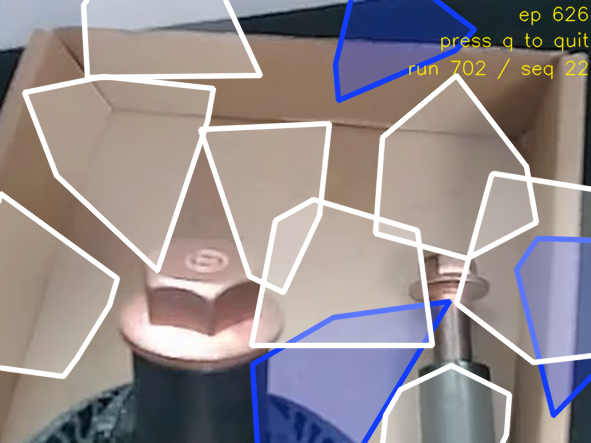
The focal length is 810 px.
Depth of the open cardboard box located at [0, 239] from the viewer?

23.7 cm

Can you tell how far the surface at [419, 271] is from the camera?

23.5 cm

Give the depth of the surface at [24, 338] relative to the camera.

24.7 cm

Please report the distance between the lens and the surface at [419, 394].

22.2 cm

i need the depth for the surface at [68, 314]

25.0 cm

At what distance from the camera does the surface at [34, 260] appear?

25.1 cm

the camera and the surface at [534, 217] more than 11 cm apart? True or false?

true

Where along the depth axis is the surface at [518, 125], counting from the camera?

25.2 cm

